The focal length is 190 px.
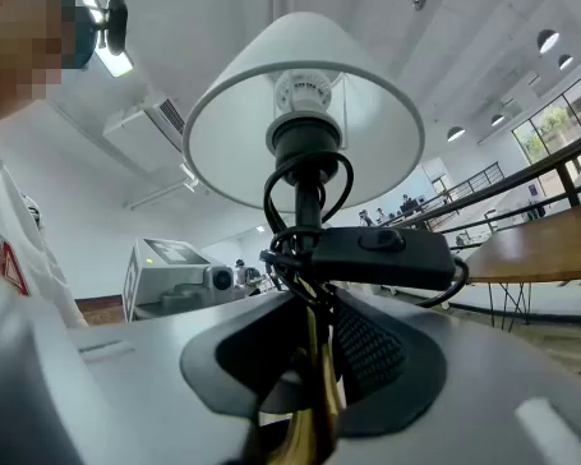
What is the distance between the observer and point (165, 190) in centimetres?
297.9

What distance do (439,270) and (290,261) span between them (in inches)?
3.02

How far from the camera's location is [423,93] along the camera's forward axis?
3133mm

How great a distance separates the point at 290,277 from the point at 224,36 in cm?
261.8

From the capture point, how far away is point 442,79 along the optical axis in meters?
2.693

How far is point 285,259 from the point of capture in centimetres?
11.0

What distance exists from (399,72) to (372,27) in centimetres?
129.0

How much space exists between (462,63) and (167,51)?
18.112ft

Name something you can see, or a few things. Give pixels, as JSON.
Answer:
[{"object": "switch", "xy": [374, 244]}]

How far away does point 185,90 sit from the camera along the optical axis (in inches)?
78.01

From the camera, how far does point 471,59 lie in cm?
202.0

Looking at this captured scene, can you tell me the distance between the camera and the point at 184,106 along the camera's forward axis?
222.0 centimetres

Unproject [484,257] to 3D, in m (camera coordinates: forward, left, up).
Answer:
(0.739, -1.020, -0.183)

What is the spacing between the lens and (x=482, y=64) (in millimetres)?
2073

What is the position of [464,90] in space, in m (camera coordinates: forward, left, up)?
(2.913, -4.461, 3.598)
